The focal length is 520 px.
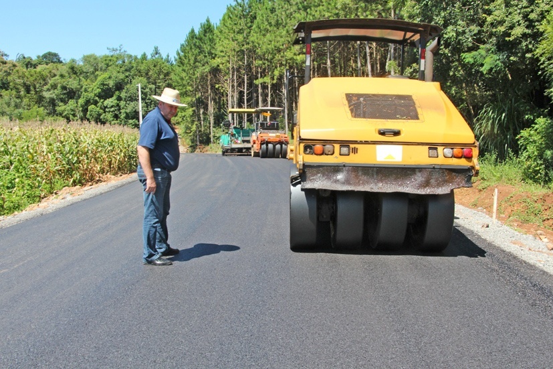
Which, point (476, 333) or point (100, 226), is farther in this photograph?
point (100, 226)

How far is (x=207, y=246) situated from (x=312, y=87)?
2454 millimetres

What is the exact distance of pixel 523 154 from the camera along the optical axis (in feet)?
37.7

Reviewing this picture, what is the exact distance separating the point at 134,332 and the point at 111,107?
2853 inches

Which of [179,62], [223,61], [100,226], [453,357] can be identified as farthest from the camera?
[179,62]

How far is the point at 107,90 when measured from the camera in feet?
241

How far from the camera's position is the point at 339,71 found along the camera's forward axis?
137 feet

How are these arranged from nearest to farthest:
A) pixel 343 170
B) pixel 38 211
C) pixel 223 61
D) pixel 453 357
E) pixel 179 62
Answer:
pixel 453 357 < pixel 343 170 < pixel 38 211 < pixel 223 61 < pixel 179 62

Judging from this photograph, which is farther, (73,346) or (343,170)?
(343,170)

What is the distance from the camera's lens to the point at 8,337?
3.88 m

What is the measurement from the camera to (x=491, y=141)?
1366 centimetres

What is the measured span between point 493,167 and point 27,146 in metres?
11.6

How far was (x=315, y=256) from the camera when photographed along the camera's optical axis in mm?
6199

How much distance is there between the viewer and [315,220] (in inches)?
242

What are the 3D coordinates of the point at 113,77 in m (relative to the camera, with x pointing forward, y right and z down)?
(73.31, -23.21, -15.22)

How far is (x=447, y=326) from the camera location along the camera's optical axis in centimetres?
403

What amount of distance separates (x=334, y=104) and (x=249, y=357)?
3492 millimetres

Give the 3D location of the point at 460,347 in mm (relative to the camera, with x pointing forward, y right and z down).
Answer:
(3648, 1302, 1155)

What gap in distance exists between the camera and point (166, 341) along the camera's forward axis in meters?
3.75

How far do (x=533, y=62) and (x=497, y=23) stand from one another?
1.23m

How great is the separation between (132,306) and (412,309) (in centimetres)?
242

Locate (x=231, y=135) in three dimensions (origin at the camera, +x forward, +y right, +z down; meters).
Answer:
(39.16, -3.45, -3.71)

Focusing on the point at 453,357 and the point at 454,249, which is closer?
the point at 453,357
